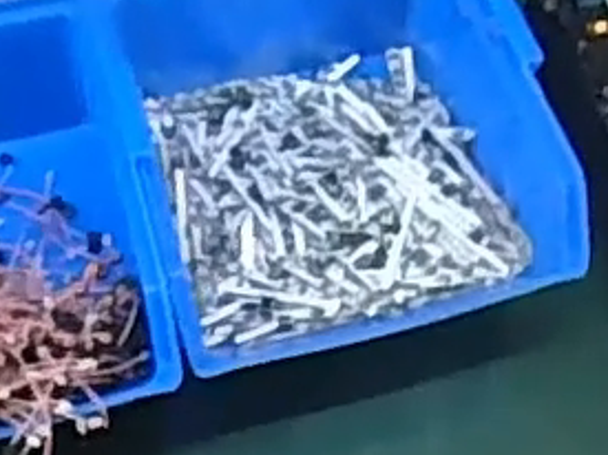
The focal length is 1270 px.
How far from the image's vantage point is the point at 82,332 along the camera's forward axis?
13.69 inches

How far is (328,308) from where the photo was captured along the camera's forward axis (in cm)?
39.0

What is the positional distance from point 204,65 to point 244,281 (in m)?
0.094

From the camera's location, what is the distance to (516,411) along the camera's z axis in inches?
15.38

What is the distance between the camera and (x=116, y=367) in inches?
13.78

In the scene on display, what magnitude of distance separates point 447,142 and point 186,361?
0.127m

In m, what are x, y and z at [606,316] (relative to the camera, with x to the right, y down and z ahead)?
(0.095, 0.028, 0.399)

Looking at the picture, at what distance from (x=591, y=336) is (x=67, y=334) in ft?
0.535

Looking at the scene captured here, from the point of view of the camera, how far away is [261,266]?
1.319ft

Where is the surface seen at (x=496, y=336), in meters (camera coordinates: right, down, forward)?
(0.061, 0.034, 0.399)

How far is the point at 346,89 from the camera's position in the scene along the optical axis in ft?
1.464

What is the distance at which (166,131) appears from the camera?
0.434 metres

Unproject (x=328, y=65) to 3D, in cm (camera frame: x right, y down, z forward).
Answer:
(0.9, -5.9, 46.1)

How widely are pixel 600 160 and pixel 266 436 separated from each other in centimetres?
13.8

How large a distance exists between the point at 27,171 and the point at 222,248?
7.6 cm

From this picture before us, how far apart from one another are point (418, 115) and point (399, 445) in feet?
0.382

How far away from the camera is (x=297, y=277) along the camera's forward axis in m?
0.398

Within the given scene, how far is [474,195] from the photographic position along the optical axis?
409mm
